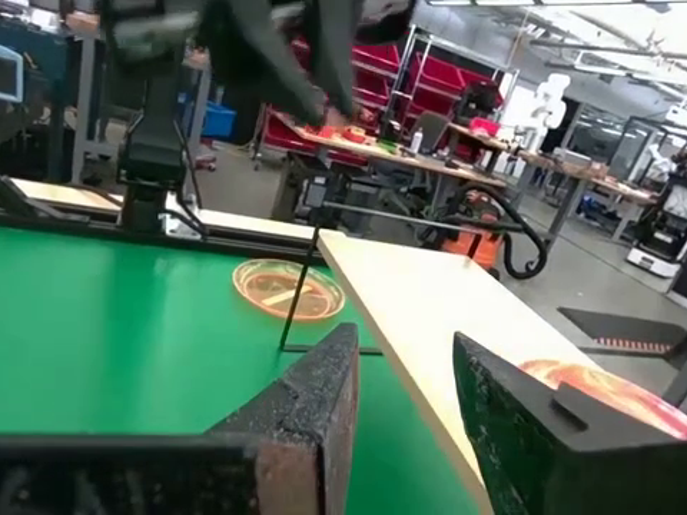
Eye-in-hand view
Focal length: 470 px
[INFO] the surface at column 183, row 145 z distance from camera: 0.7 m.
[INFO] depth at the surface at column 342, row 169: 3.3 m.
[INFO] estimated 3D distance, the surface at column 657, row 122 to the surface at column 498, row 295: 5.8 m.
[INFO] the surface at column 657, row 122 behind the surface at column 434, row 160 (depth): 1.5 m.
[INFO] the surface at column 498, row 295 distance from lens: 0.5 m.
